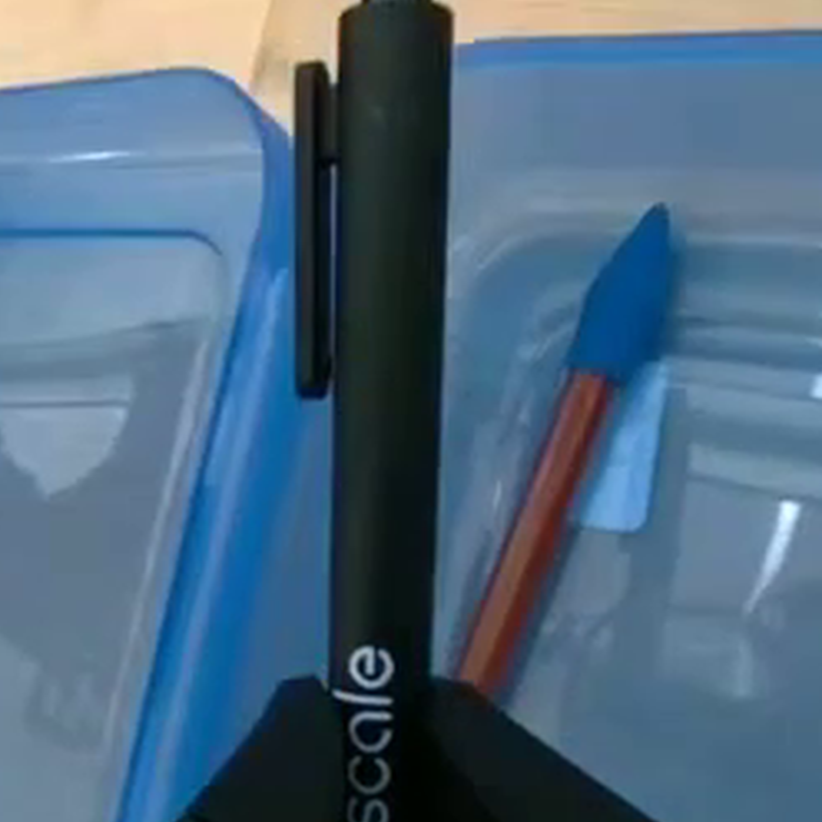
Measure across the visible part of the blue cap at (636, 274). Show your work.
Actual size ≈ 2.3 cm
Edges: (608, 375), (655, 206)
Size in pixels = √((655 − 608)² + (375 − 206)²) = 175 px
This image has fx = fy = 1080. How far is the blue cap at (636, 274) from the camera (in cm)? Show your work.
Distance from the camera = focal length × actual size ÷ size in pixels = 1080 × 2.3 ÷ 175 = 14.2 cm
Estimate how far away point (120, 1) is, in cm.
20.5
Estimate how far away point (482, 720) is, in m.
0.092
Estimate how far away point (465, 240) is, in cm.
16.0
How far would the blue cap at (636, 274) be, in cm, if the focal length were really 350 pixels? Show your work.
Distance from the camera = focal length × actual size ÷ size in pixels = 350 × 2.3 ÷ 175 = 4.6 cm
